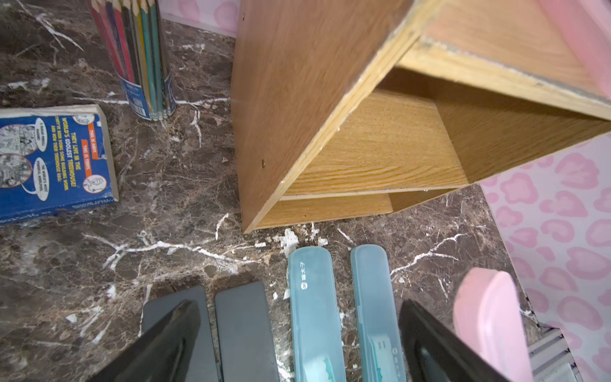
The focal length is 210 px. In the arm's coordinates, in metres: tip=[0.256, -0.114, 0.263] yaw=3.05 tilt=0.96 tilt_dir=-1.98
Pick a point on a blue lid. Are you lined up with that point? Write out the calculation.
Blue lid: at (315, 312)
Spot straight below the gripper: (229, 299)
Error right in the image ≈ 0.129 m
Error up in the image ≈ -0.019 m
Image right, in the arm's axes = (cos(yaw), sin(yaw)) = (cos(3.05), sin(3.05)) = (-0.996, 0.091)
Image up, in the arm's axes = (-sin(yaw), cos(yaw)) = (-0.091, -0.996)
Move = error right × image right + error up × image up = 0.129 × (-0.996, 0.091) + (-0.019) × (-0.091, -0.996) = (-0.127, 0.031) m
Goal = tip + move = (0.256, -0.114) + (-0.127, 0.031) = (0.129, -0.083) m
Length of the move = √((-0.127)² + 0.031²) = 0.131 m
Lined up (within 0.02 m)? 0.131 ≥ 0.02, so no
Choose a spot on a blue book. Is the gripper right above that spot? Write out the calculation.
Blue book: at (56, 154)
Spot straight below the gripper: (229, 299)
Error right in the image ≈ -0.229 m
Error up in the image ≈ 0.154 m
Image right, in the arm's axes = (cos(yaw), sin(yaw)) = (cos(3.05), sin(3.05)) = (-0.996, 0.091)
Image up, in the arm's axes = (-sin(yaw), cos(yaw)) = (-0.091, -0.996)
Move = error right × image right + error up × image up = -0.229 × (-0.996, 0.091) + 0.154 × (-0.091, -0.996) = (0.214, -0.174) m
Goal = tip + move = (0.256, -0.114) + (0.214, -0.174) = (0.470, -0.288) m
Length of the move = √(0.214² + (-0.174)²) = 0.276 m
Lined up (within 0.02 m)? 0.276 ≥ 0.02, so no
